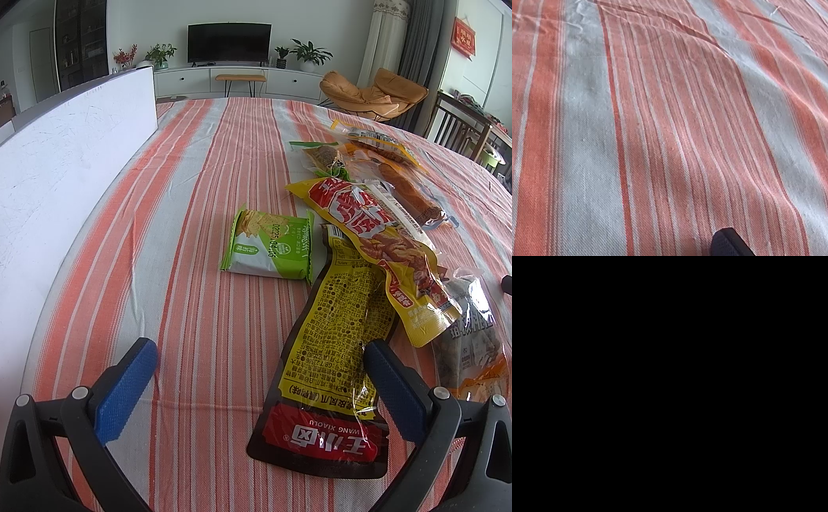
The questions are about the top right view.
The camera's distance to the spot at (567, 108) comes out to 6 in.
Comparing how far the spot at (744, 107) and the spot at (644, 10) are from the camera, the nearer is the spot at (744, 107).
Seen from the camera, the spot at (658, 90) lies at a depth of 7 in.
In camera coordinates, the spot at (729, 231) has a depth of 4 in.
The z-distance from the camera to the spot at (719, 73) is 7 in.
